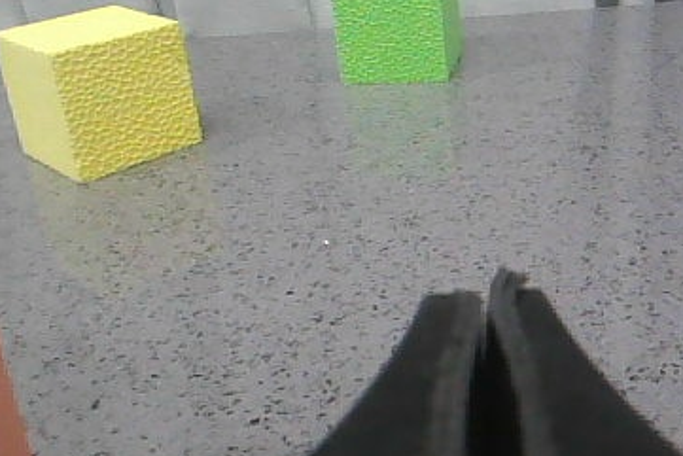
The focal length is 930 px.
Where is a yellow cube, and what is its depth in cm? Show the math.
Pixel: (99, 91)
Edge pixels: (14, 112), (189, 72)
Span in the image = sqrt((189 - 14)^2 + (112 - 72)^2) = 180 px
Actual span: about 8.2 cm
Depth = focal length * actual span / span in the image = 930 * 8.2 / 180 = 42.4 cm
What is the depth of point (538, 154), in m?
0.41
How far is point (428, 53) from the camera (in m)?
0.51
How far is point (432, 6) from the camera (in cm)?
49.4
